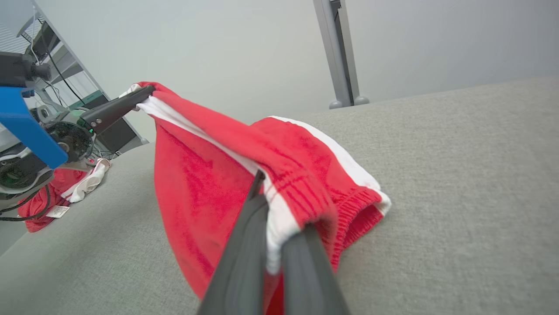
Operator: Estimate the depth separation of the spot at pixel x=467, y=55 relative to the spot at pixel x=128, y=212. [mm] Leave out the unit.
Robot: 147
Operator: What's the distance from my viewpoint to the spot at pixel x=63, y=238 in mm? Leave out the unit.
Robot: 310
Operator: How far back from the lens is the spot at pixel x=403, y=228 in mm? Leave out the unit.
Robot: 146
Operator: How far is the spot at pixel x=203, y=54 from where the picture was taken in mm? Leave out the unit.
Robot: 654
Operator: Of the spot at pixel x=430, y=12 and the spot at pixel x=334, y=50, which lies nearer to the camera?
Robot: spot at pixel x=430, y=12
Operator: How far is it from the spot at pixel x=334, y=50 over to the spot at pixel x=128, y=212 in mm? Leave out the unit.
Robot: 546
